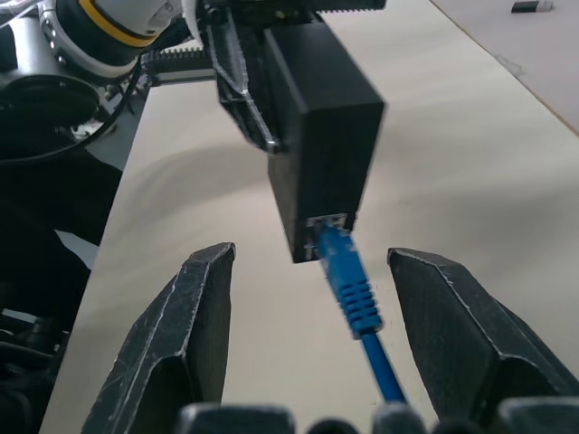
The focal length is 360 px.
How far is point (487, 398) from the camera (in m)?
0.062
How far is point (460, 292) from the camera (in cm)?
7.0
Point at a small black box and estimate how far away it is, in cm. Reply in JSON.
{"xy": [328, 108], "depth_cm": 8.9}
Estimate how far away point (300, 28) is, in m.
0.106
